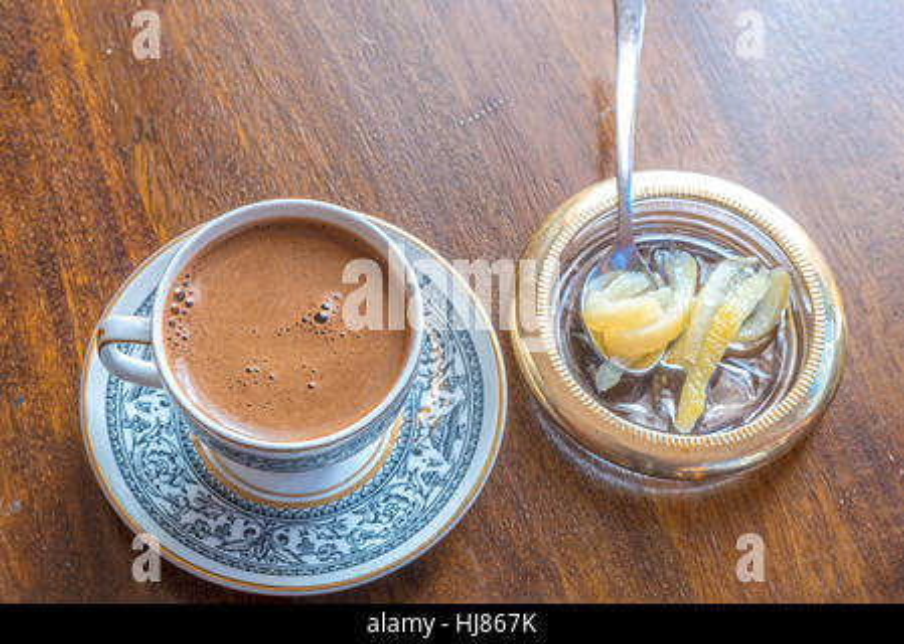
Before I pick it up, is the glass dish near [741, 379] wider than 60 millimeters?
Yes
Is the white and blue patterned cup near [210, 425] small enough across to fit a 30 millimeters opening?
No
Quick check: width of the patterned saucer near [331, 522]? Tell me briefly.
Just about 115 millimeters.
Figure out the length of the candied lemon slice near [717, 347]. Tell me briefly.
Maybe 52 millimeters.
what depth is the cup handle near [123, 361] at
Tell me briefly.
It's roughly 390 millimeters from the lens.
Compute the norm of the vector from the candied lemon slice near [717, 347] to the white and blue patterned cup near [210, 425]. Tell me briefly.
Around 156 millimeters.
